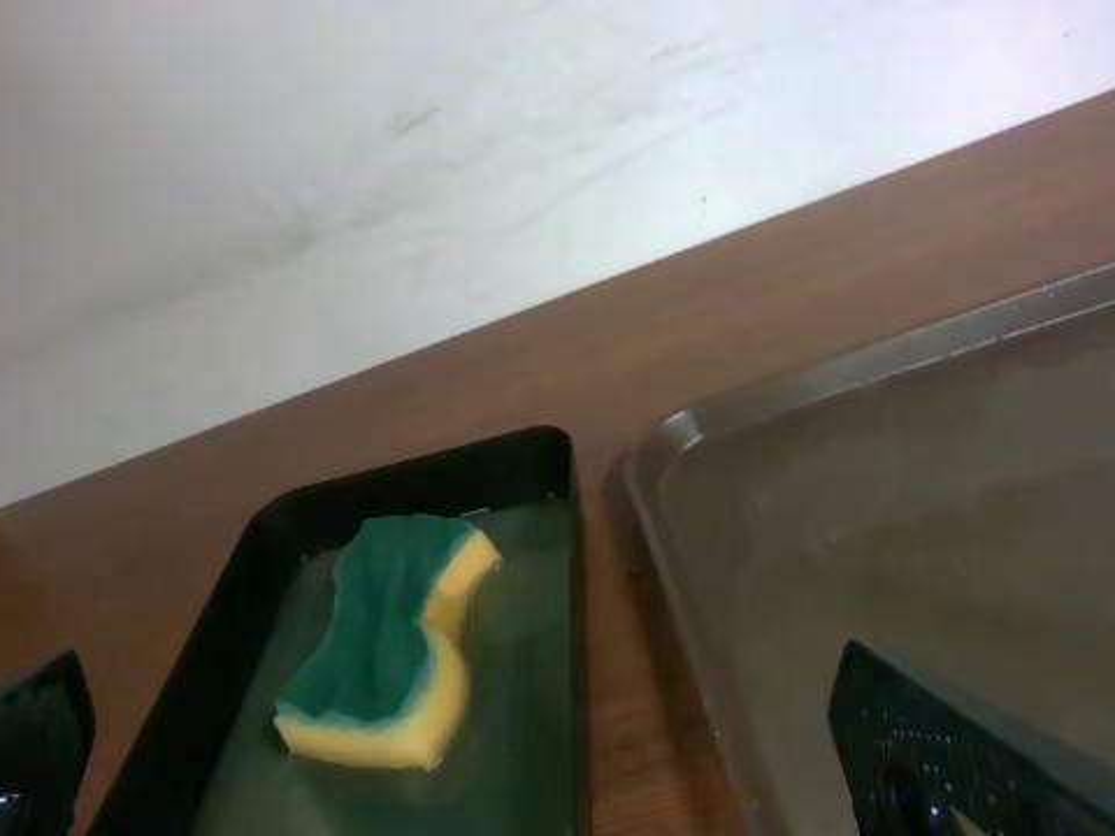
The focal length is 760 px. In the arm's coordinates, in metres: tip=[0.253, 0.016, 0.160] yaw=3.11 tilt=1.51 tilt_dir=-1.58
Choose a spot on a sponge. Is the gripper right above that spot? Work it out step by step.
Sponge: pixel (375, 697)
Where the gripper would land: below the image
Error right in the image ≈ -0.096 m
Error up in the image ≈ 0.138 m
Image right, in the arm's axes = (cos(yaw), sin(yaw)) = (cos(3.11), sin(3.11)) = (-1.000, 0.032)
Image up, in the arm's axes = (-sin(yaw), cos(yaw)) = (-0.032, -1.000)
Move = error right × image right + error up × image up = -0.096 × (-1.000, 0.032) + 0.138 × (-0.032, -1.000) = (0.092, -0.141) m
New position = tip + move = (0.253, 0.016) + (0.092, -0.141) = (0.345, -0.125) m
Distance to move = √(0.092² + (-0.141)²) = 0.168 m
Lined up (within 0.02 m)? 0.168 ≥ 0.02, so no
